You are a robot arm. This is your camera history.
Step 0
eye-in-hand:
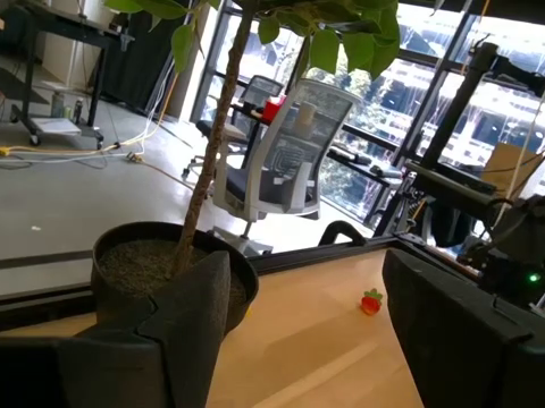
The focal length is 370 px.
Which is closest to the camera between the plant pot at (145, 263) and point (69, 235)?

plant pot at (145, 263)

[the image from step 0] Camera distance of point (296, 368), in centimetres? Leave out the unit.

35.0

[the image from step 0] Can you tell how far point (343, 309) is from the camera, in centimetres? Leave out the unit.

48.1

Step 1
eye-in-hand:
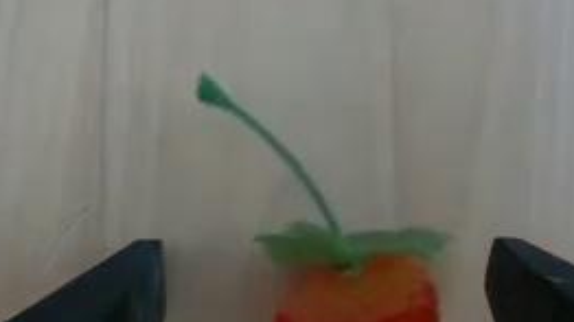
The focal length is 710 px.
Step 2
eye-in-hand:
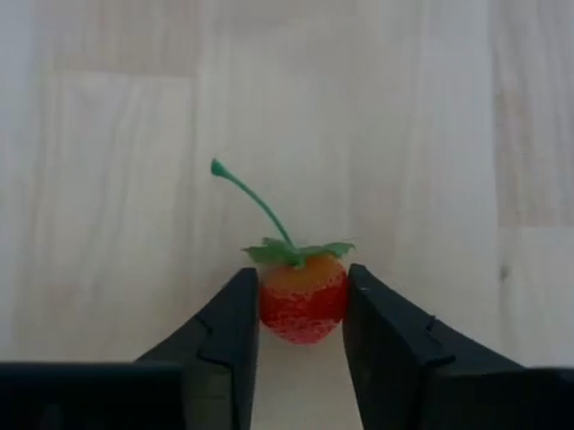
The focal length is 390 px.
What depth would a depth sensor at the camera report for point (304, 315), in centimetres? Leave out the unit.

9.1

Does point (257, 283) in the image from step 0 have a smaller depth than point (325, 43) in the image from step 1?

No

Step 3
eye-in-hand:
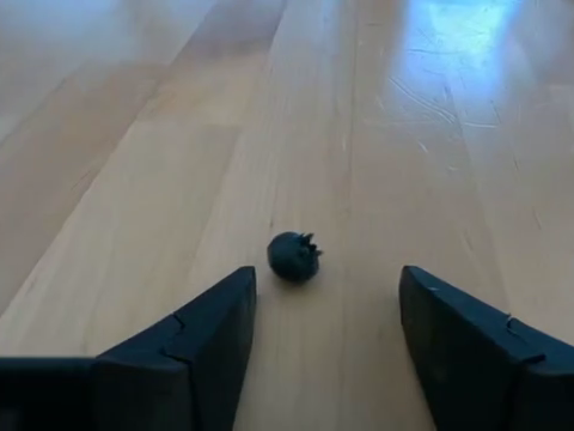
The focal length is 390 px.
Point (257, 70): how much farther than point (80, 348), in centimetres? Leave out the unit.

9.2

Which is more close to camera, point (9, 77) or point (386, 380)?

point (386, 380)

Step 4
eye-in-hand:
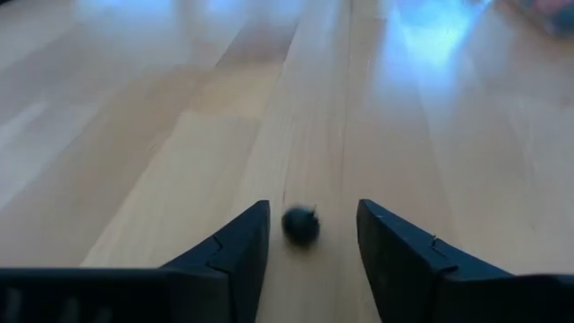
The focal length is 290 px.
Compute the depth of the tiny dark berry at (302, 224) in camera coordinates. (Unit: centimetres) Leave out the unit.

10.9

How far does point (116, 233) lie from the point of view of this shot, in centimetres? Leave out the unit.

10.8

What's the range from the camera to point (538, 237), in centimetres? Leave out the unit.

11.2

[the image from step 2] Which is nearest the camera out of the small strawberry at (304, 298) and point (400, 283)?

small strawberry at (304, 298)

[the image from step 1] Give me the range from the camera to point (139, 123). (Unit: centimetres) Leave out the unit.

10.1

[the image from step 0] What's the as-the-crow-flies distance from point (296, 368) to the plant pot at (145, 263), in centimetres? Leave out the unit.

18.1

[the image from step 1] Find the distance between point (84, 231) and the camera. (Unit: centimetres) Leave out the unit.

9.9

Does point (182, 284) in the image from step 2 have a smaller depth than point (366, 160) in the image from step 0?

Yes

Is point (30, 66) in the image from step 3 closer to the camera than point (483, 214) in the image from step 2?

No

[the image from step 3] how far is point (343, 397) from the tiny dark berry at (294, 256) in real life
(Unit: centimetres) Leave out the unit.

3.8

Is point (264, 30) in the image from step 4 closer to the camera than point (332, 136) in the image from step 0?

Yes

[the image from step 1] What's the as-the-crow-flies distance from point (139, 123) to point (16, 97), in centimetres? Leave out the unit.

1.8

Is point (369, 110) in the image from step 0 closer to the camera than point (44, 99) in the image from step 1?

No

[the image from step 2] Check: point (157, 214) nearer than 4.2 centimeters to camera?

No

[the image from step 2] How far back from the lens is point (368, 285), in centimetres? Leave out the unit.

9.0

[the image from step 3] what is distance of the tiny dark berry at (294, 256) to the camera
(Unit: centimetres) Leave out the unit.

10.7

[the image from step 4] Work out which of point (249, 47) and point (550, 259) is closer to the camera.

point (550, 259)

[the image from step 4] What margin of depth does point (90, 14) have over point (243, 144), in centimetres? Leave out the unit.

10.4

